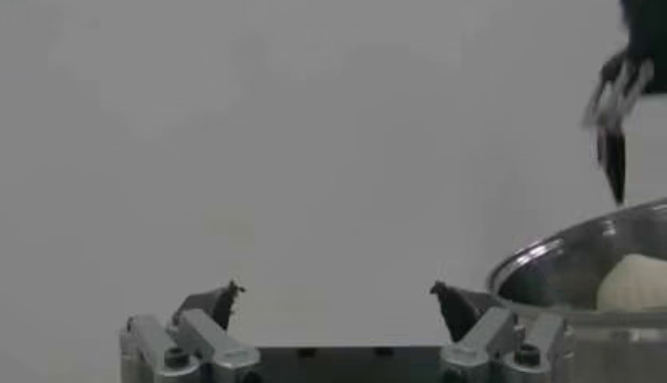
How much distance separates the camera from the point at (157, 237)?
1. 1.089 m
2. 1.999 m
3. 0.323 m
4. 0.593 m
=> 4.
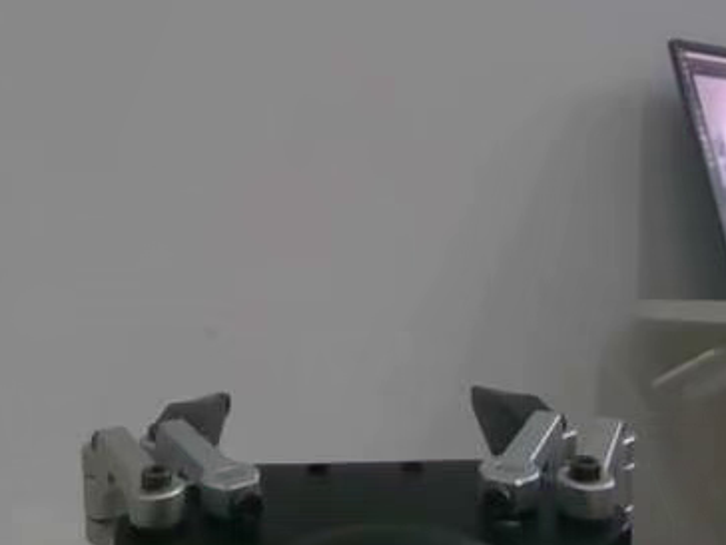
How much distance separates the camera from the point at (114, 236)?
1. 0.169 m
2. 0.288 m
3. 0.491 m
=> 3.
